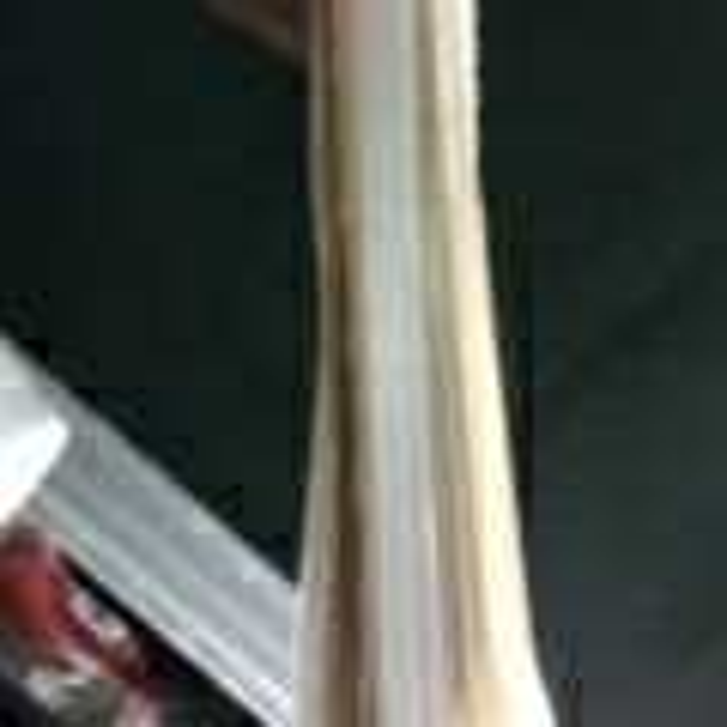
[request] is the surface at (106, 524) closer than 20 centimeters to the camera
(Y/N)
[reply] N.
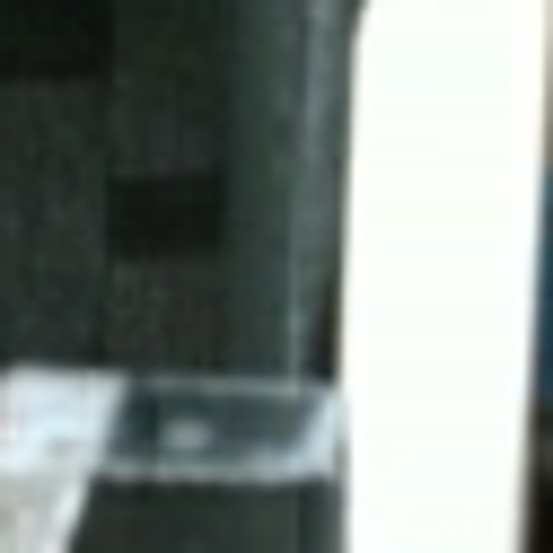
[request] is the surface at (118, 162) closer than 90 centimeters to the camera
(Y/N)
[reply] Y.
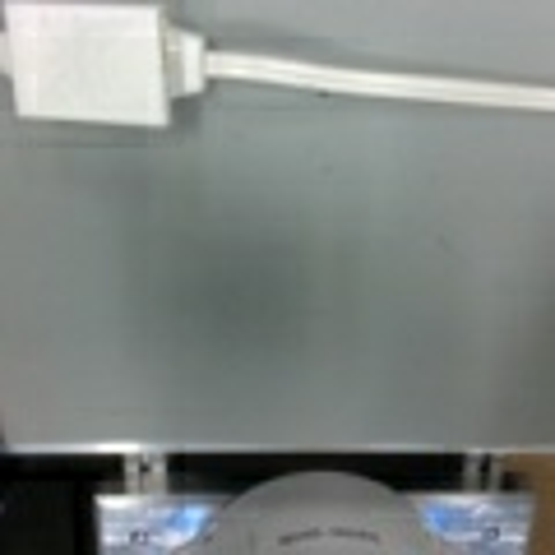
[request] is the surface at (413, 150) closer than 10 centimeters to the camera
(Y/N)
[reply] N.
